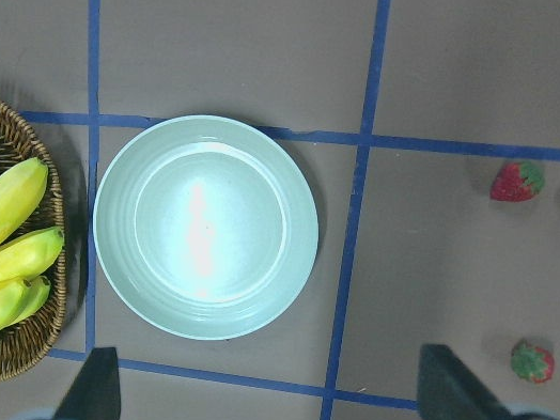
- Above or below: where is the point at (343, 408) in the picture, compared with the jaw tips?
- below
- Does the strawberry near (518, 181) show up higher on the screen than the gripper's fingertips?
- yes
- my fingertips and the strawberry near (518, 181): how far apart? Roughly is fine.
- approximately 309 mm
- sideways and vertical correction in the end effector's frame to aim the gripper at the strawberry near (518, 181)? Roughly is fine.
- 200 mm right, then 34 mm up
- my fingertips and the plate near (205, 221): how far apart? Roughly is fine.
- approximately 292 mm
